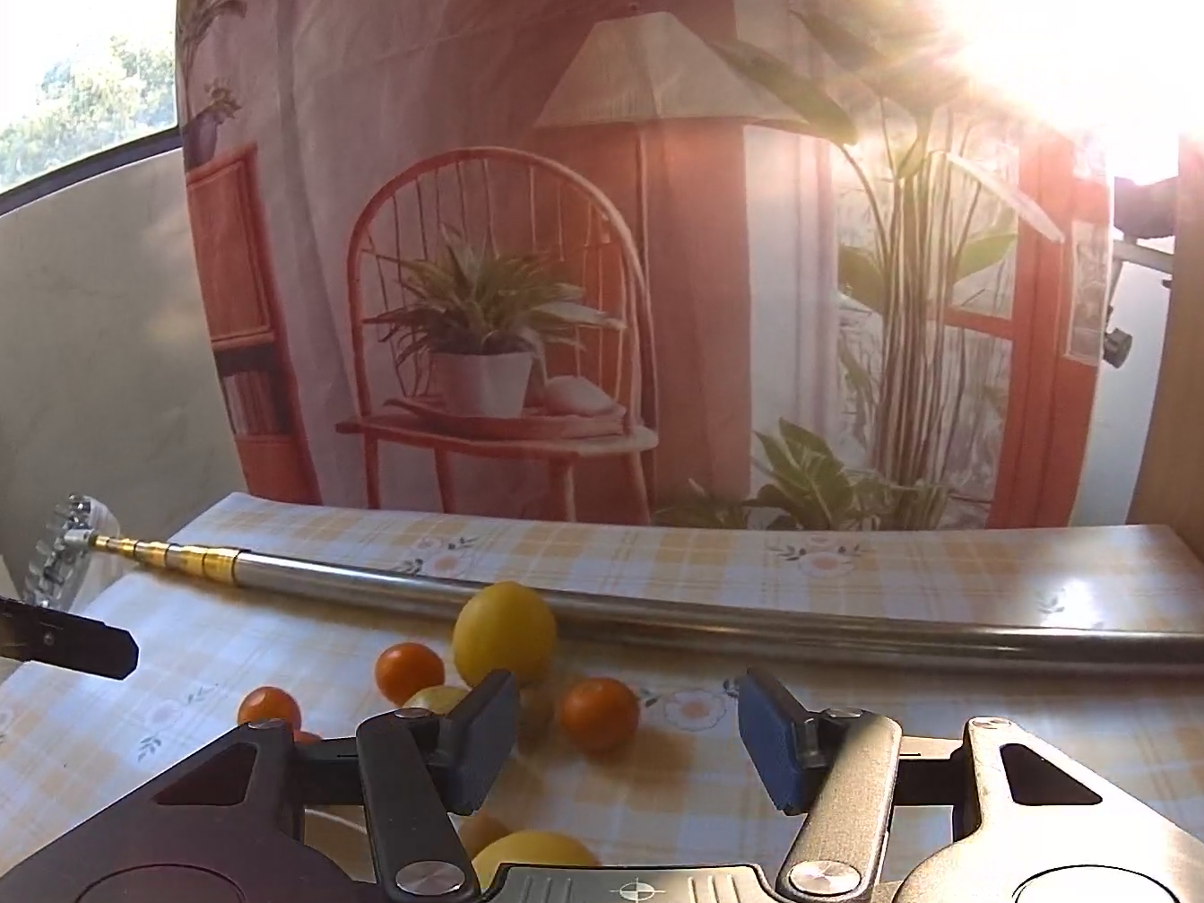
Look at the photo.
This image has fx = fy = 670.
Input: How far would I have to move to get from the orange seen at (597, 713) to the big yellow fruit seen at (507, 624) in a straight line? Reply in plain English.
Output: About 2.6 in.
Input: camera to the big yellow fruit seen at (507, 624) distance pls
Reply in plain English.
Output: The camera is 12.9 in from the big yellow fruit seen at (507, 624).
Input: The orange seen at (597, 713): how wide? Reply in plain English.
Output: roughly 1.5 in
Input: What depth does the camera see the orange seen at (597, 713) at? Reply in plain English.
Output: The orange seen at (597, 713) sits about 11.8 in away.
